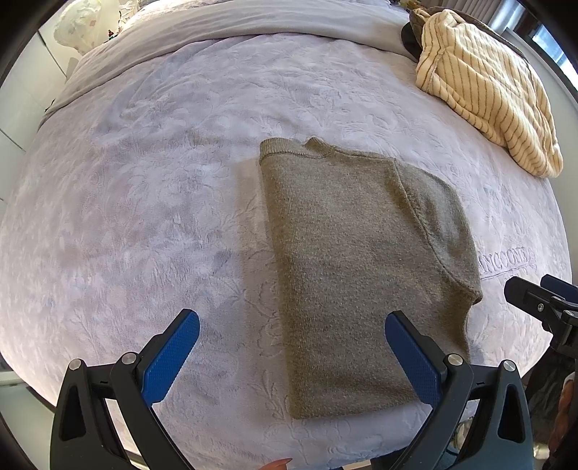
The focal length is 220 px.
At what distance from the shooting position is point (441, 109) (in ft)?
0.95

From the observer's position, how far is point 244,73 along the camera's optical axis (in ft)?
0.98

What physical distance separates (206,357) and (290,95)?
36.5 centimetres

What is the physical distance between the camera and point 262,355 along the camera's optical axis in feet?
0.64

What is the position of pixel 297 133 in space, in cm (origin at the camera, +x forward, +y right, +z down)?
(26.0, 0.8, -14.1)

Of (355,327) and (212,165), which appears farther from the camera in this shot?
(212,165)

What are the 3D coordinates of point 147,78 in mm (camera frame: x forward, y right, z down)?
(307, -316, -363)

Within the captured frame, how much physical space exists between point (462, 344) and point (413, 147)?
26.0 cm

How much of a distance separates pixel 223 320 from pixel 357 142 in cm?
26.3

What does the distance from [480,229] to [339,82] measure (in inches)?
12.52

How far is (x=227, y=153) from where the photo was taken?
10.11 inches

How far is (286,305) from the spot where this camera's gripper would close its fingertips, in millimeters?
43

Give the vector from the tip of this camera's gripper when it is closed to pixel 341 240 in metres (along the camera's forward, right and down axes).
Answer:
(0.056, 0.044, -0.037)

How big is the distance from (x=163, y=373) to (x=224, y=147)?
26.3 cm

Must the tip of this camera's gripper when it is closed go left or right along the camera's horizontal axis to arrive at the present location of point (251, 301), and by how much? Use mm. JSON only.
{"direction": "left", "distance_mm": 39}

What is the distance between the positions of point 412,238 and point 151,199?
0.983 feet

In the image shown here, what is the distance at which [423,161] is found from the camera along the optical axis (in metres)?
0.25

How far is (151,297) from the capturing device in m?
0.20

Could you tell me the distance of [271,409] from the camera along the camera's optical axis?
175mm

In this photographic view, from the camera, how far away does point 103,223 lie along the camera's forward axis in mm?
223

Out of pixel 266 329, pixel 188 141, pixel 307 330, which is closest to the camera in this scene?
pixel 307 330

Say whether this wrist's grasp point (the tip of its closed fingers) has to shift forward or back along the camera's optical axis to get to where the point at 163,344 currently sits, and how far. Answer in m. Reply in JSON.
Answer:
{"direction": "back", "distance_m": 0.057}

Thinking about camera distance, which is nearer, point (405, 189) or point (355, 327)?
point (355, 327)

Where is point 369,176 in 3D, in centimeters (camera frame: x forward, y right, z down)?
(21.8, 8.4, -7.1)

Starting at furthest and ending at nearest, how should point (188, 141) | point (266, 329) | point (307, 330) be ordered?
point (188, 141) → point (266, 329) → point (307, 330)

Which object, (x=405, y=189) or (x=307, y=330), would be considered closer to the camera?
(x=307, y=330)

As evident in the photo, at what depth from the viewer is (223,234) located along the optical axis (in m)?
0.23
